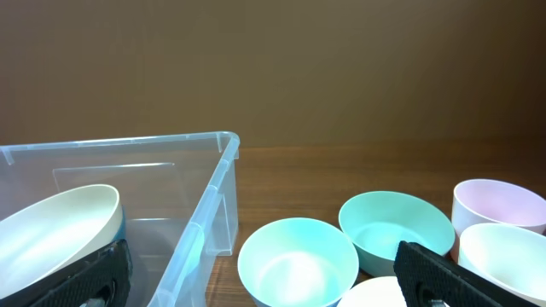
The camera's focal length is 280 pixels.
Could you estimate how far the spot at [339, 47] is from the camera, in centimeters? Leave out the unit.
53.5
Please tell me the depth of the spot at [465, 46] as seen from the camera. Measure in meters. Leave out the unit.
0.516
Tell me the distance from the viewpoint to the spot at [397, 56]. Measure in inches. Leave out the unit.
21.0
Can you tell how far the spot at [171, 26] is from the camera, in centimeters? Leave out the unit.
54.3
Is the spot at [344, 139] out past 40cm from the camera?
yep
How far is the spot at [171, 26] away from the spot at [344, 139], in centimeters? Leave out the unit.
42.7
